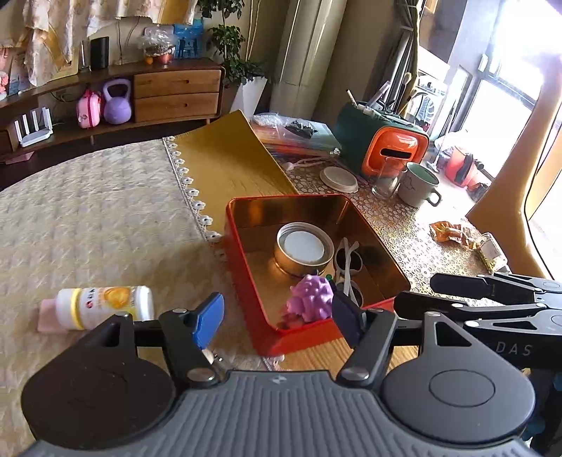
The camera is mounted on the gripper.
[INFO] sensor-to-spot at column 226, row 132 distance: 52.8 cm.
[INFO] lens-to-spot at column 356, row 118 distance: 51.4 cm.
[INFO] range to the spot at column 189, row 68: 119.4 cm.
[INFO] distant one of the spot at column 381, row 260, the spot at column 492, row 143: The spot at column 492, row 143.
[INFO] the spot at column 174, row 42 depth estimate: 117.8 cm.
[INFO] the spot at column 366, row 194 z-depth: 52.9 cm.
[INFO] Distance (the spot at column 226, row 132, the spot at column 381, row 260): 40.6 cm.
